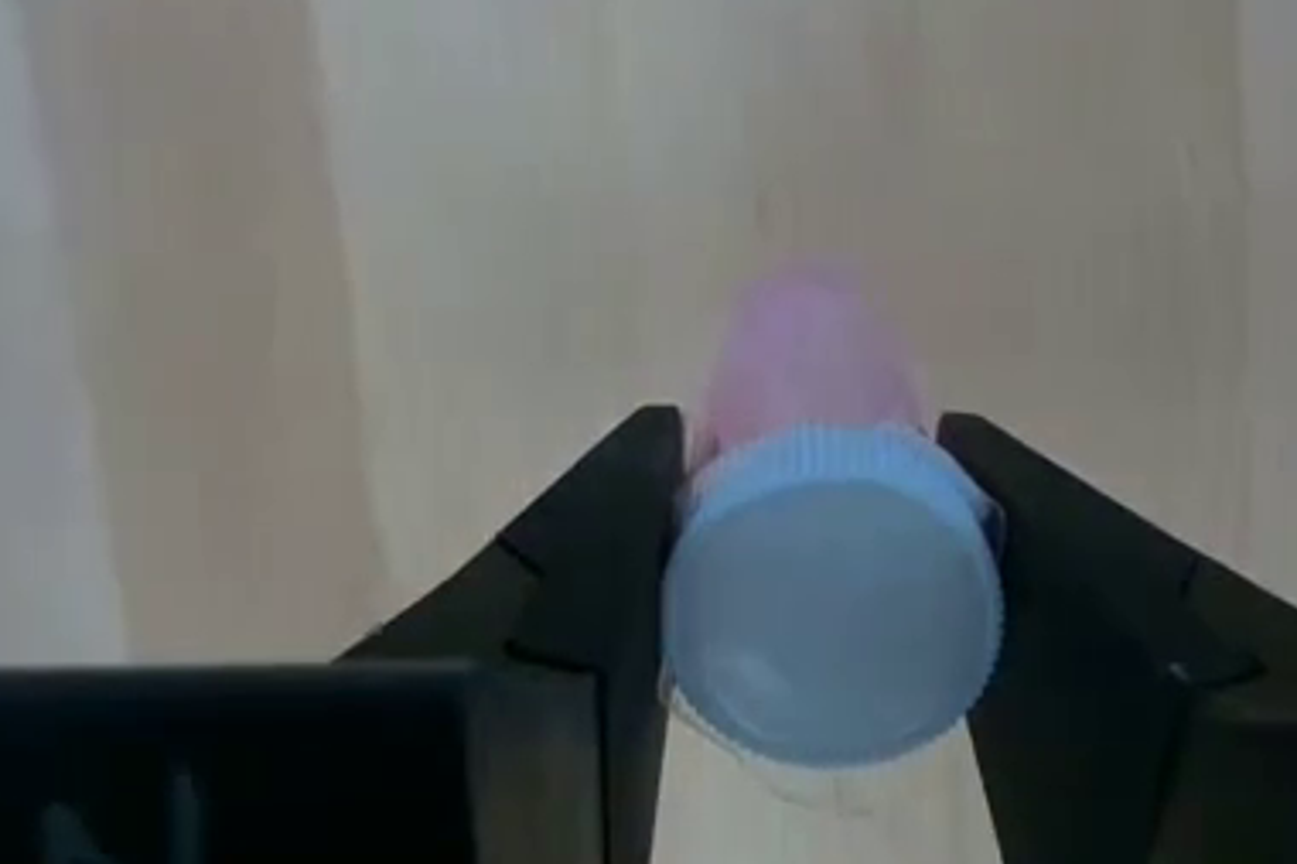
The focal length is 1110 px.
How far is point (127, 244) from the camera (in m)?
0.18
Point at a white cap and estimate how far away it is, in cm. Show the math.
Position in the image: (834, 606)
Opposite edges: (832, 428), (832, 766)
Size in pixels = 766 - 428 = 338 px
Physical size ≈ 2.5 cm
Distance from the camera = focal length · physical size / size in pixels = 1110 · 2.5 / 338 = 8.2 cm
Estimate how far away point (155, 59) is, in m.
0.18
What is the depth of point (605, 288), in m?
0.17
